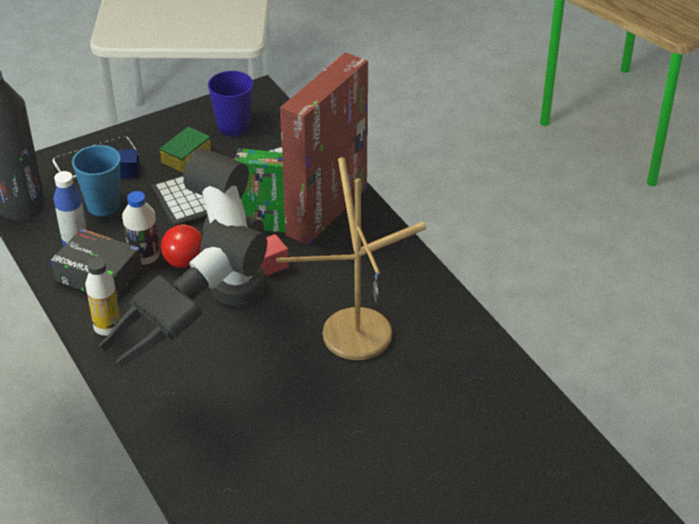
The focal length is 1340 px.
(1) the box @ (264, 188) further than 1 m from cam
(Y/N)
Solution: Y.
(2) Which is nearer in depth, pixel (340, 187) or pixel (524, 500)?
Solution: pixel (524, 500)
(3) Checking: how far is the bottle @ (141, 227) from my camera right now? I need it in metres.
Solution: 2.37
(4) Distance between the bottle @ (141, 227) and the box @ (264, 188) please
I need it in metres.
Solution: 0.23
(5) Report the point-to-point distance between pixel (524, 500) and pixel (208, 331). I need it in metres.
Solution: 0.62
